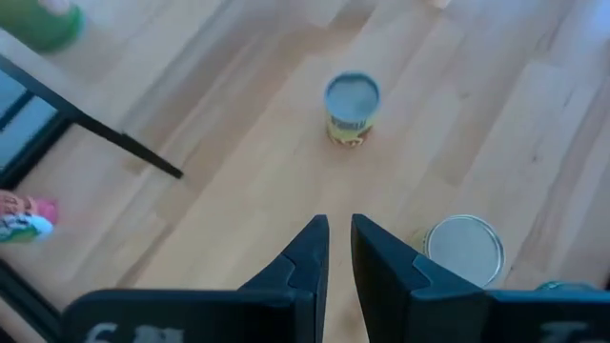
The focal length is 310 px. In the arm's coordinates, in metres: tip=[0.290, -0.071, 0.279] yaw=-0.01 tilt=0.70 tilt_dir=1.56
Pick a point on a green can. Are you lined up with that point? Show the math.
Green can: pixel (43, 22)
Where the gripper would land if lowered vertically: (316, 270)
Error right in the image ≈ -0.266 m
Error up in the image ≈ 0.219 m
Image right, in the arm's axes = (cos(yaw), sin(yaw)) = (cos(-0.01), sin(-0.01)) = (1.000, -0.010)
Image up, in the arm's axes = (-sin(yaw), cos(yaw)) = (0.010, 1.000)
Move = error right × image right + error up × image up = -0.266 × (1.000, -0.010) + 0.219 × (0.010, 1.000) = (-0.264, 0.222) m
Target = tip + move = (0.290, -0.071) + (-0.264, 0.222) = (0.026, 0.151) m
Length of the move = √((-0.264)² + 0.222²) = 0.345 m
Lined up (within 0.02 m)? 0.345 ≥ 0.02, so no
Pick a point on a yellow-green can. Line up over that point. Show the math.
Yellow-green can: pixel (353, 90)
Where the gripper would land if lowered vertically: (316, 270)
Error right in the image ≈ 0.042 m
Error up in the image ≈ 0.195 m
Image right, in the arm's axes = (cos(yaw), sin(yaw)) = (cos(-0.01), sin(-0.01)) = (1.000, -0.010)
Image up, in the arm's axes = (-sin(yaw), cos(yaw)) = (0.010, 1.000)
Move = error right × image right + error up × image up = 0.042 × (1.000, -0.010) + 0.195 × (0.010, 1.000) = (0.044, 0.195) m
Target = tip + move = (0.290, -0.071) + (0.044, 0.195) = (0.334, 0.124) m
Length of the move = √(0.044² + 0.195²) = 0.200 m
Lined up to begin with (within 0.02 m)? 0.200 ≥ 0.02, so no
